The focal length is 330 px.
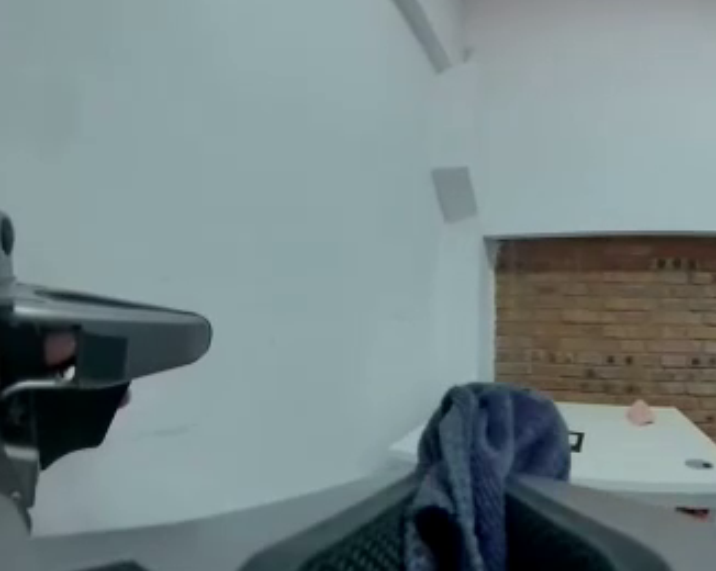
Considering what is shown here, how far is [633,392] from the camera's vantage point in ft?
3.24

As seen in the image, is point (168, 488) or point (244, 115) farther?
point (244, 115)

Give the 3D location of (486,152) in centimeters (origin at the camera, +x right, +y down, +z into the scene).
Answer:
(53.5, -59.6, 132.9)

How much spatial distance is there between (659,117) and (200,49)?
1.54 meters

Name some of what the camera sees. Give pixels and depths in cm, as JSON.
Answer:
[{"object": "cloth", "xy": [471, 552], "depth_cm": 7.2}, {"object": "table", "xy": [668, 451], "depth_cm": 48.1}]

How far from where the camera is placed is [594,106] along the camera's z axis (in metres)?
1.07

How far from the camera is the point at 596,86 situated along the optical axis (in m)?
1.07

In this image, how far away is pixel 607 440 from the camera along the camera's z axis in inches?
24.26

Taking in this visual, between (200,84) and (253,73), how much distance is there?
0.400ft

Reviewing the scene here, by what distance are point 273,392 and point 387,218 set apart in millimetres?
591

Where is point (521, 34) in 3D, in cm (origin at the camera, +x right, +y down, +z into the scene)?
(71.5, -127.1, 129.2)

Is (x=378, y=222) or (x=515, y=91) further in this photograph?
(x=515, y=91)

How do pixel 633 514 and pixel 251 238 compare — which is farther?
pixel 251 238

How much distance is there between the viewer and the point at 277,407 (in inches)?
24.56

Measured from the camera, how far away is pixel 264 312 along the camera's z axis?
62.0cm

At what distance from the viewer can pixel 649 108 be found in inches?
36.91

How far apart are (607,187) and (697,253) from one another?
49.4 centimetres

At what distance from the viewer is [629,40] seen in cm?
99.2
